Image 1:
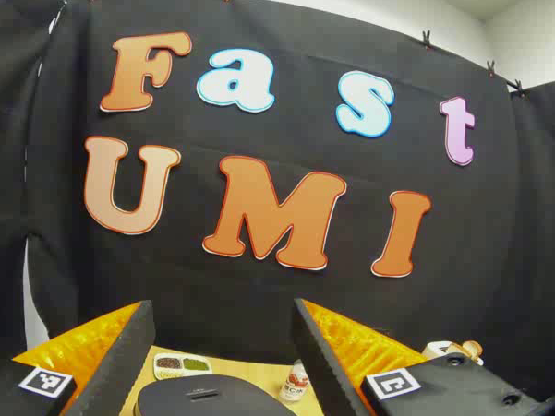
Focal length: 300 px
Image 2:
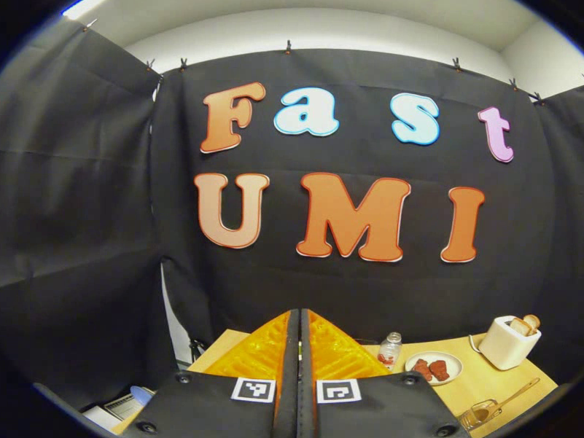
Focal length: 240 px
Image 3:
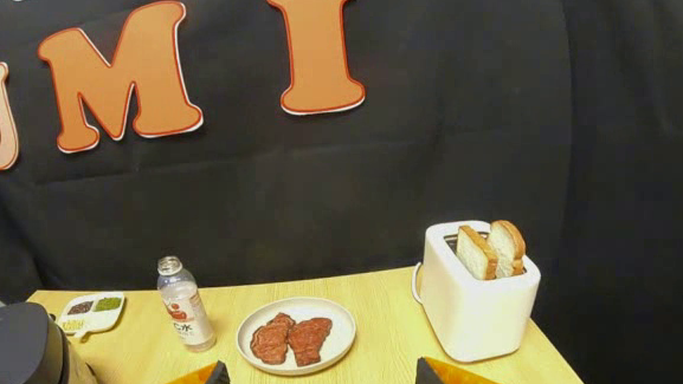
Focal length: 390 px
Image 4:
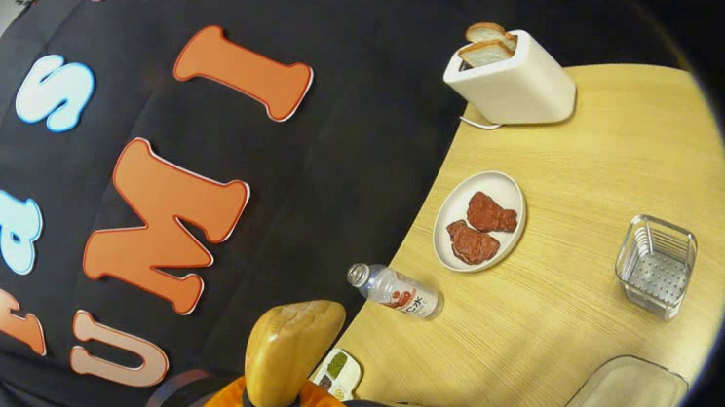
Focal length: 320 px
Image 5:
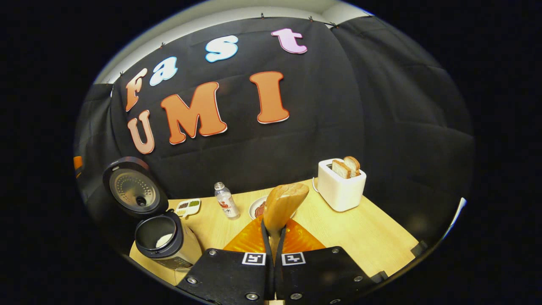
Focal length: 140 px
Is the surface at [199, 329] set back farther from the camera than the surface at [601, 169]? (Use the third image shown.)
No
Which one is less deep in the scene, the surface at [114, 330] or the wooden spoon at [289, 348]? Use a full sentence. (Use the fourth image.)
The nearer to the camera, of the surface at [114, 330] and the wooden spoon at [289, 348], is the wooden spoon at [289, 348].
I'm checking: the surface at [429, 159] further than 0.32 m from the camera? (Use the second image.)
Yes
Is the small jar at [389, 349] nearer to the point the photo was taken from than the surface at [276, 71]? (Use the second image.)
Yes
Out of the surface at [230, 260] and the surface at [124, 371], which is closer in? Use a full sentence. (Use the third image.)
Between the surface at [124, 371] and the surface at [230, 260], the nearer to the camera turns out to be the surface at [124, 371].
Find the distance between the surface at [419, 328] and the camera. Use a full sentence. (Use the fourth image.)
Relative to the camera, the surface at [419, 328] sits at a depth of 0.563 m.
